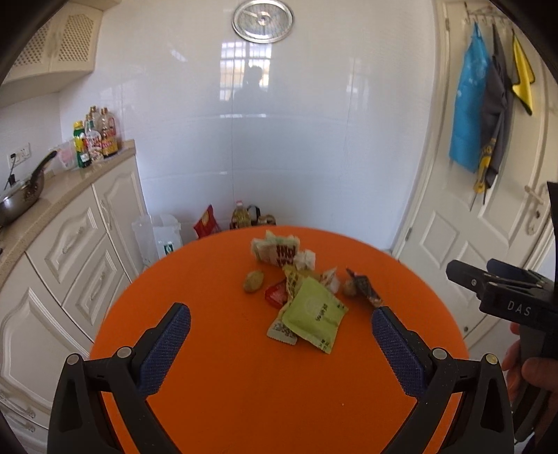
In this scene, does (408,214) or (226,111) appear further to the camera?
(408,214)

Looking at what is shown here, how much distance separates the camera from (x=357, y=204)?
4.633 ft

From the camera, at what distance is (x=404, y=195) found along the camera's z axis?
1398 millimetres

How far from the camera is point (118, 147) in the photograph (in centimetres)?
86.1

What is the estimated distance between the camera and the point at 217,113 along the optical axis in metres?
0.956

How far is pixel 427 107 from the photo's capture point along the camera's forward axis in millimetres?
1016

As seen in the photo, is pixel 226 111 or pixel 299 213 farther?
pixel 299 213

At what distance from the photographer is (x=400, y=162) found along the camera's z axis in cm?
126.4

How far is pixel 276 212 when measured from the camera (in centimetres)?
137.0

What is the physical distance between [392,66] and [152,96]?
4.424ft

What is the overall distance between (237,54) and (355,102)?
0.688m

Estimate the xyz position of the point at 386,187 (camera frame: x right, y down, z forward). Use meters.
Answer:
(0.744, -0.357, 1.368)

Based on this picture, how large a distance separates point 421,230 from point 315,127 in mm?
889

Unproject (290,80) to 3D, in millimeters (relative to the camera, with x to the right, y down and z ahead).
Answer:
(59, -801, 905)

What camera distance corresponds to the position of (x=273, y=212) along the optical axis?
53.68 inches

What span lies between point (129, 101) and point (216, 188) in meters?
0.743

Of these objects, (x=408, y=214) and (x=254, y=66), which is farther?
(x=408, y=214)
